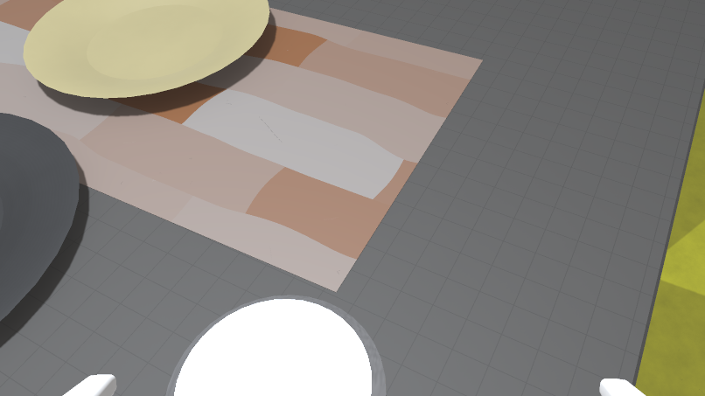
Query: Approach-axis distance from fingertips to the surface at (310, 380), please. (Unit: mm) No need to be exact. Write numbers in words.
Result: Fifty-one millimetres.
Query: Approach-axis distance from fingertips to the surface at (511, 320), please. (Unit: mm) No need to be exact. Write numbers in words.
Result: One hundred ninety millimetres.
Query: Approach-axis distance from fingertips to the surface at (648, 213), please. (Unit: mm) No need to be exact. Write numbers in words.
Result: Two hundred forty-six millimetres.
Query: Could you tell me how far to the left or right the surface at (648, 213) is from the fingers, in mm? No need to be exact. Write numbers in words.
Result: Right one hundred eighty millimetres.
